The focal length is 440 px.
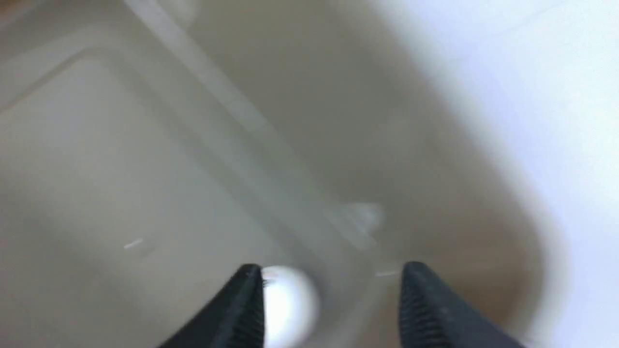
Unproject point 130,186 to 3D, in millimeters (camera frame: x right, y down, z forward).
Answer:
(-86, 2, 201)

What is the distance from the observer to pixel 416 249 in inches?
10.26

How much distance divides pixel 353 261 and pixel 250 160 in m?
0.080

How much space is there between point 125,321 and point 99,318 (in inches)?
0.40

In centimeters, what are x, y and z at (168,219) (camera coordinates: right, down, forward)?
(-7.0, 1.7, 20.5)

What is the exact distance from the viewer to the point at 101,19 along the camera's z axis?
207 millimetres

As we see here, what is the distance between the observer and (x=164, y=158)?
0.209 metres

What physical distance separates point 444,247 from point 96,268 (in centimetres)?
17.3

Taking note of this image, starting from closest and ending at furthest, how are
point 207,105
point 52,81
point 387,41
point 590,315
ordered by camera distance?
point 387,41 < point 52,81 < point 207,105 < point 590,315

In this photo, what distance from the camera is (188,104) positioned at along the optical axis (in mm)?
218

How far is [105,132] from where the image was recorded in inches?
7.87

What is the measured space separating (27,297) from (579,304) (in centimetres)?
29.2

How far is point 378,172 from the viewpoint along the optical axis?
0.232 meters

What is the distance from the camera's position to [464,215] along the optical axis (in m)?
0.217

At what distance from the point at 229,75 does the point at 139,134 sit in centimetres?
5.5

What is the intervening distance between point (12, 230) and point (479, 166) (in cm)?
19.7

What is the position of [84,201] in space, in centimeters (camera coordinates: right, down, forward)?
(-10.2, 0.9, 19.2)

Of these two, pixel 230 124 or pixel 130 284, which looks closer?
pixel 130 284

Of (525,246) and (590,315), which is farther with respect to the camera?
(590,315)

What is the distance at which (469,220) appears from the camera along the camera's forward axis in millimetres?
217

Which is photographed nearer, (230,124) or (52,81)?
(52,81)

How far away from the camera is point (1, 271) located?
17.5 cm

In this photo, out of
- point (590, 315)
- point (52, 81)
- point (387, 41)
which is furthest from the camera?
point (590, 315)
